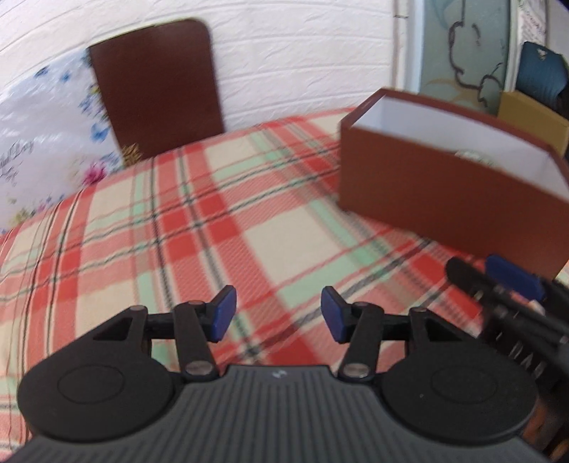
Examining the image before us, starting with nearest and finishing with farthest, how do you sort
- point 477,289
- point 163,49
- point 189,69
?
point 477,289
point 163,49
point 189,69

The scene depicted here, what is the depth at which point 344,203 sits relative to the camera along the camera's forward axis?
0.29 meters

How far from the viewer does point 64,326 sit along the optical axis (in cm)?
19.5

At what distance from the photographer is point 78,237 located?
0.948 feet

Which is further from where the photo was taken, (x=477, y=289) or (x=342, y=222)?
(x=342, y=222)

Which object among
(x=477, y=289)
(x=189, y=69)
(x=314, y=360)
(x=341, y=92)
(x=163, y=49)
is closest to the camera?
(x=477, y=289)

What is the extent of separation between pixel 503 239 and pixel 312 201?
8.55 inches

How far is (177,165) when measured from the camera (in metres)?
0.39

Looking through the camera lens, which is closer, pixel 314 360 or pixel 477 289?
pixel 477 289

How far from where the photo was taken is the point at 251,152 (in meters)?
0.39

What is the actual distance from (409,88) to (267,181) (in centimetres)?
56.3

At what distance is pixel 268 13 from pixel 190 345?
0.55 metres

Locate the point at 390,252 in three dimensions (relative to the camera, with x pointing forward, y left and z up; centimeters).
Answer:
(24.3, -11.1, -2.2)

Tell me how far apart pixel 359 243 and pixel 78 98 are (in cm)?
47.6

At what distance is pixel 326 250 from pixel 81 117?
17.39 inches

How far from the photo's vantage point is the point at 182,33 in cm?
33.3

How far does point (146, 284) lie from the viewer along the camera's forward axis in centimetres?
23.7

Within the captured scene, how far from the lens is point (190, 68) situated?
1.246 feet

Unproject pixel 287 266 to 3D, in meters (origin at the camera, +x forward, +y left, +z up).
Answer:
(0.243, -0.009, -0.034)

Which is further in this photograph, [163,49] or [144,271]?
[163,49]

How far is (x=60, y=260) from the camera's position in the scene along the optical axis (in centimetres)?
26.0

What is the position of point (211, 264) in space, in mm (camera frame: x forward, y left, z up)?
(252, 64, -34)

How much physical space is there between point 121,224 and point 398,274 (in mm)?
328
